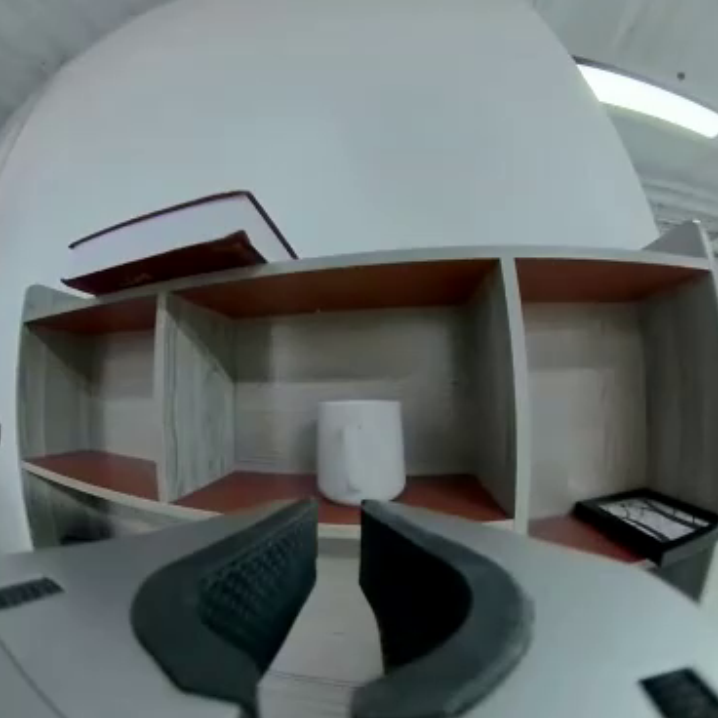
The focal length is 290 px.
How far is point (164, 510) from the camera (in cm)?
23.3
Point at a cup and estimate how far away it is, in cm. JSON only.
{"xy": [359, 447], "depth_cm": 23.6}
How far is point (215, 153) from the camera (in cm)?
42.2
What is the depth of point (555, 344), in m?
0.31
